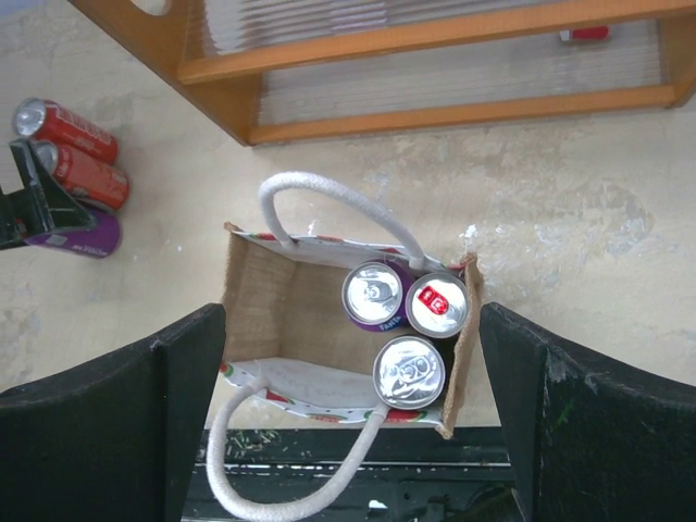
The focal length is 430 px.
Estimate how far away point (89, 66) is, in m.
0.669
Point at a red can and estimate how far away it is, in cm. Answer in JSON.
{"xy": [39, 119], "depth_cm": 51.3}
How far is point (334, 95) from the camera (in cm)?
54.4
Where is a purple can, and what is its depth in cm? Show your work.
Position in the image: (375, 287)
Opposite edges: (369, 329), (382, 261)
Size in the image = √((382 − 369)² + (329 − 261)²) = 69 px
Actual size ≈ 6.0 cm
Distance from the camera = focal length × actual size / size in the image = 430 × 6.0 / 69 = 37.4 cm
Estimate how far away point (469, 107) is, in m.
0.472
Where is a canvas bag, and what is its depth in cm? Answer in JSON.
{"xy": [296, 352], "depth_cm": 49.5}
